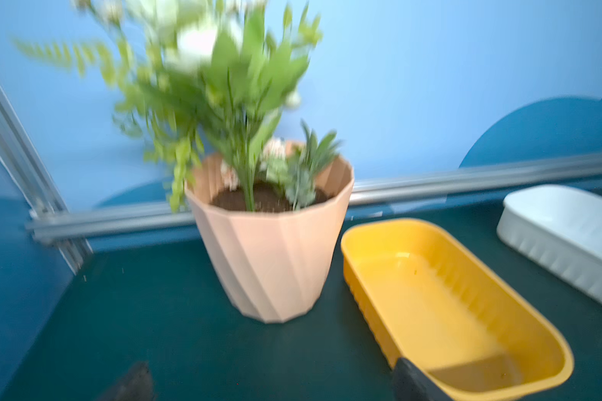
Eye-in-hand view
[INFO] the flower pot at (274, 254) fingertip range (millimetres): 166
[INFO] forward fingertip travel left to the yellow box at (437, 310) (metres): 0.18
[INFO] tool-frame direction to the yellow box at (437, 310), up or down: down
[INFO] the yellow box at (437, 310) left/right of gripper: right
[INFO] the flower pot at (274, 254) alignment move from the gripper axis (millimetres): 3 to the right, 68 down
